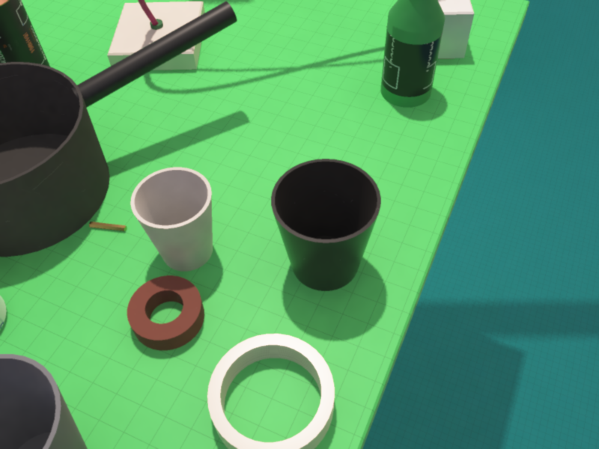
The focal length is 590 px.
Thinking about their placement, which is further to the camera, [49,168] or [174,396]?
[49,168]

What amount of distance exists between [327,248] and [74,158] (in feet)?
0.810

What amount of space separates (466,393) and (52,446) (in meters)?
1.180

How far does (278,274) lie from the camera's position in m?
0.533

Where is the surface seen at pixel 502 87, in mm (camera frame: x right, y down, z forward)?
(694, -468, 2023)

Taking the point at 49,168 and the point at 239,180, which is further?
the point at 239,180

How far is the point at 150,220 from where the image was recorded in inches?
20.46

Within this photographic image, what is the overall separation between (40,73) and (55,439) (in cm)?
38.0

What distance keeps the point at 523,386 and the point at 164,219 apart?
1.119 m

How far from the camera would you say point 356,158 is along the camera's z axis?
61.9 cm

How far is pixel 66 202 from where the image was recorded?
53.9cm

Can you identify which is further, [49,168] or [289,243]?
[49,168]

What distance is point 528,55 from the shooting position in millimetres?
2130

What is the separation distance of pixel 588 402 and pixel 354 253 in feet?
3.721

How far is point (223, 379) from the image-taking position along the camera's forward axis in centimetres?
45.0

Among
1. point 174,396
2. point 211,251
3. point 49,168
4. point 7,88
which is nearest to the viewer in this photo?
point 174,396

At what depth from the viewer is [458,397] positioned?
136.1cm

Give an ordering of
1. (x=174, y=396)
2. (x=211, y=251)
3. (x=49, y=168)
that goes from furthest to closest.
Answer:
1. (x=211, y=251)
2. (x=49, y=168)
3. (x=174, y=396)

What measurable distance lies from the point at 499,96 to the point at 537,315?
83.7cm

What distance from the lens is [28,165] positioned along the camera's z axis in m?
0.620

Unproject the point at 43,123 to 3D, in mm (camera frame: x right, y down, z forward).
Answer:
(-276, -109, 638)

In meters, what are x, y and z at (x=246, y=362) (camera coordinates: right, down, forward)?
(-0.042, 0.111, 0.475)

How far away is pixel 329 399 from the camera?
0.436m
